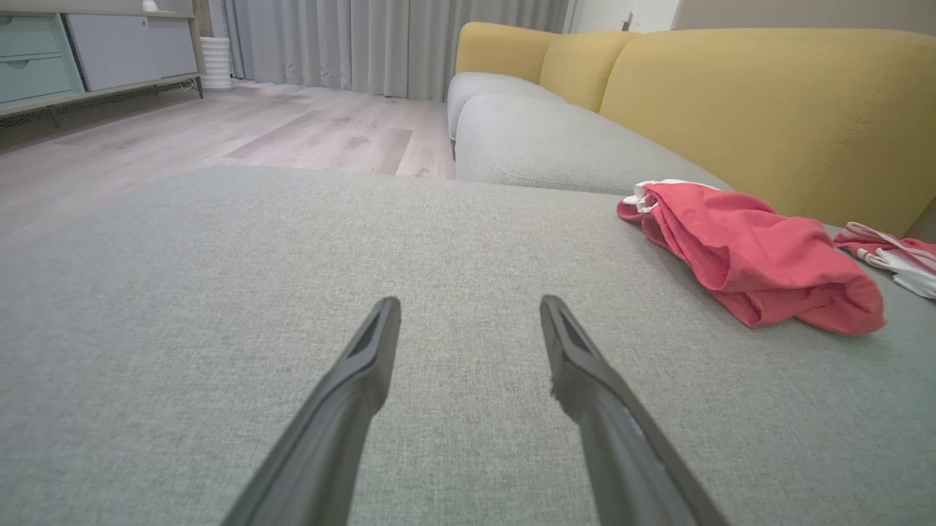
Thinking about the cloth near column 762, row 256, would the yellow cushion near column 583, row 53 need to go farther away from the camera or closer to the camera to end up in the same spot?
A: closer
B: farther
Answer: A: closer
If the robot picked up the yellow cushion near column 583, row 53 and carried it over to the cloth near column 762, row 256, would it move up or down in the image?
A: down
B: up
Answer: A: down
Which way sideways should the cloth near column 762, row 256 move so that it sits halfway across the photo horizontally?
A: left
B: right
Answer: A: left
